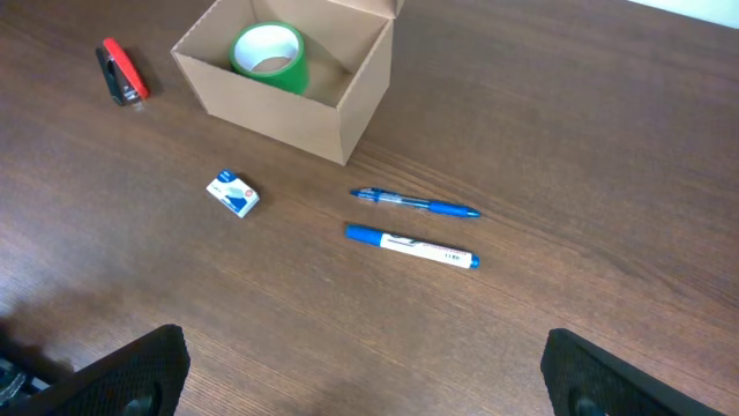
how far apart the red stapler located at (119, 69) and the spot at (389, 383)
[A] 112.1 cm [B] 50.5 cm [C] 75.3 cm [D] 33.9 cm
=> [B]
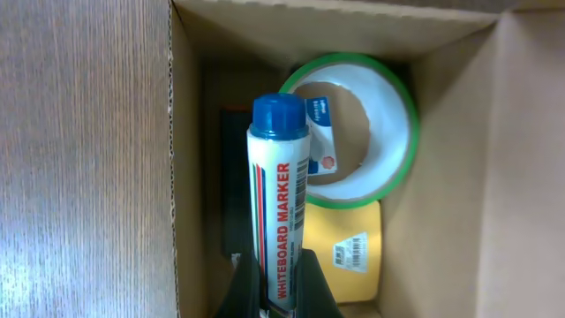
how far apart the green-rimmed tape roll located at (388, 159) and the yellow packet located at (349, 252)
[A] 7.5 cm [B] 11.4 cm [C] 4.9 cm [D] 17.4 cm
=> [A]
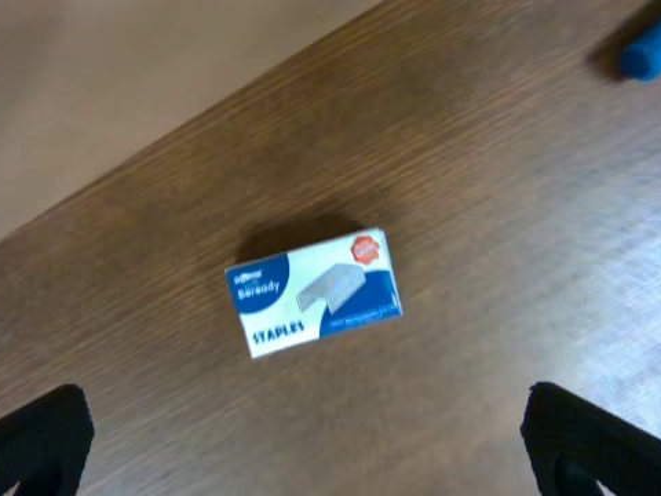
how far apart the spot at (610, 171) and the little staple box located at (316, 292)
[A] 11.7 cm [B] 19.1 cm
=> [A]
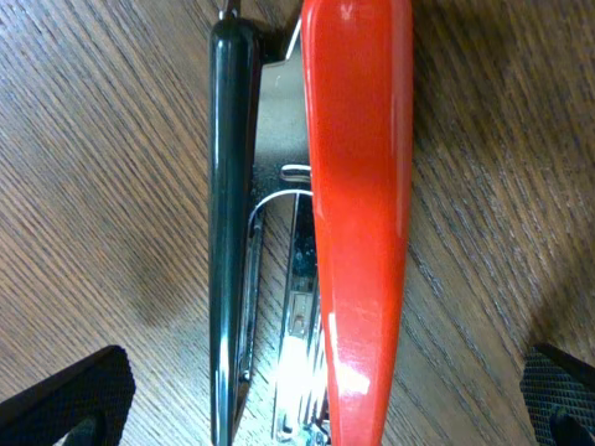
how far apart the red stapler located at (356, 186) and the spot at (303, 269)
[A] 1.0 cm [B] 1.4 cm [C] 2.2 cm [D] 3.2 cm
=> [D]
